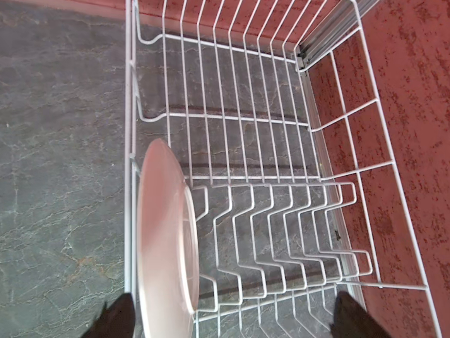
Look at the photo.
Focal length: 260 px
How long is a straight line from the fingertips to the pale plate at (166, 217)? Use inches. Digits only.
3.7
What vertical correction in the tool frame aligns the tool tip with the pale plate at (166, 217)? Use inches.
down: 0.9
